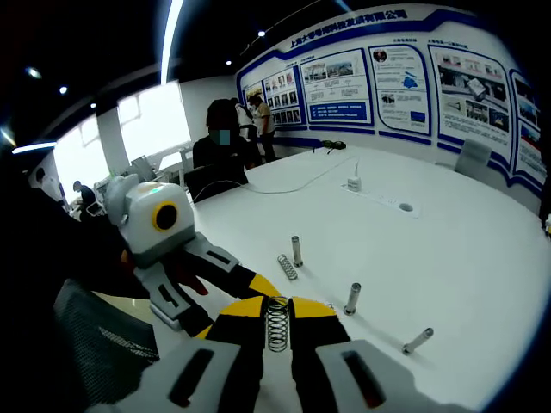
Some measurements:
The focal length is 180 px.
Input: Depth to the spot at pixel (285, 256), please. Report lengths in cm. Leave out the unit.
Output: 30.7
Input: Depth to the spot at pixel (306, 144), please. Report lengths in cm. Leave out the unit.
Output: 306.5
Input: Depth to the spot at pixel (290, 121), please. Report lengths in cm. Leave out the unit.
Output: 308.3
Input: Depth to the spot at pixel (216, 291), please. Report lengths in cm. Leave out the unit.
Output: 27.0
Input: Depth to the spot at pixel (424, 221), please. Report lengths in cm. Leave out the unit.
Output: 32.6
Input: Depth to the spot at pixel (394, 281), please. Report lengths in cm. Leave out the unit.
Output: 22.5
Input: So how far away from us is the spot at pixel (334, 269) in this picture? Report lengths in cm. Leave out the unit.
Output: 27.5
